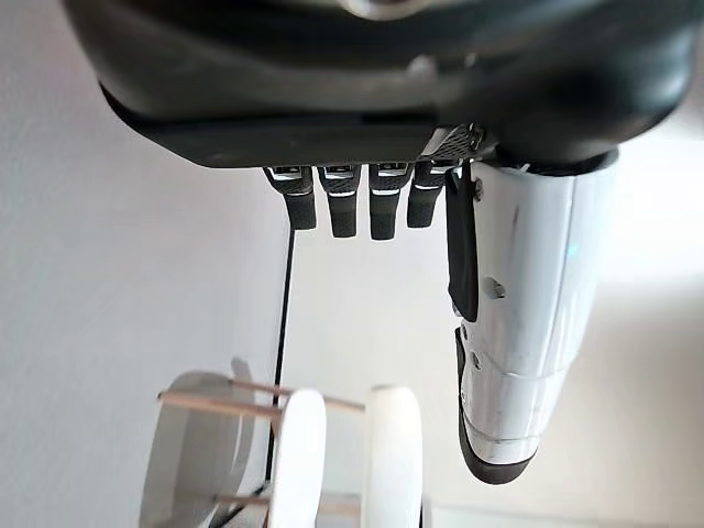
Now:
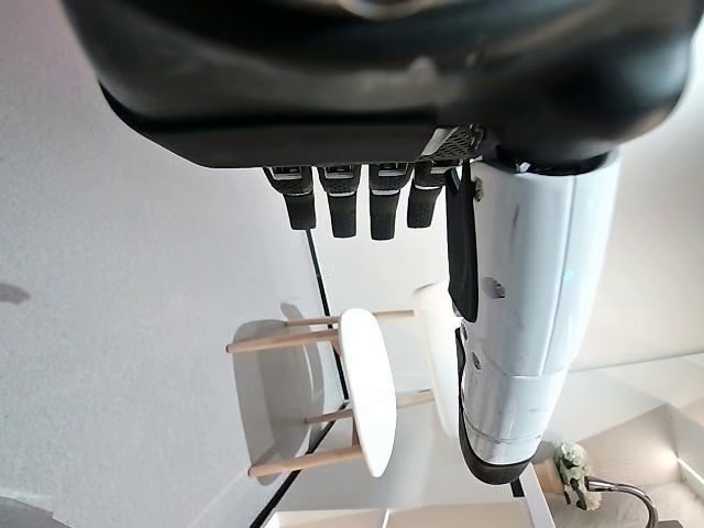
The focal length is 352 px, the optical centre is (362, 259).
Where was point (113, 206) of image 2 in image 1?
[104, 224]
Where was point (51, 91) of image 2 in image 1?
[90, 108]
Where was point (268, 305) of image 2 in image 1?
[220, 356]
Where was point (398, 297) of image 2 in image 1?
[354, 384]
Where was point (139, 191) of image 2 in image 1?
[134, 216]
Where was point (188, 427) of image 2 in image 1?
[83, 478]
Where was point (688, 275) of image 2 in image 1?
[635, 443]
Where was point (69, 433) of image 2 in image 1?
out of view
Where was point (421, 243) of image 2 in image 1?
[391, 336]
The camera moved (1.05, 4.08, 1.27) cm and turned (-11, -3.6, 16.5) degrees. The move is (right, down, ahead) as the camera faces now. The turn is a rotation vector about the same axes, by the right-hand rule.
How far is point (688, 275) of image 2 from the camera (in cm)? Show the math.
In image 1: (635, 443)
Lens distortion: small
Corrected for the turn = (635, 443) rotated by (11, 3.6, -16.5) degrees = (687, 287)
Disparity in y = 287 - 275 = 12 px
Pixels from centre = 287 - 259 = 28 px
Depth = (focal length × move down - pixels from centre × move ahead) / disparity = (352 × 4.08 - 28 × 1.27) / 12 = (1436.16 - 35.56) / 12 = 1400.6 / 12 = 116.7 cm
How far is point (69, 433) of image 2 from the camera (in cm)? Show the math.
In image 1: out of view, so can't triangulate
Depth ≈ 51.2 cm
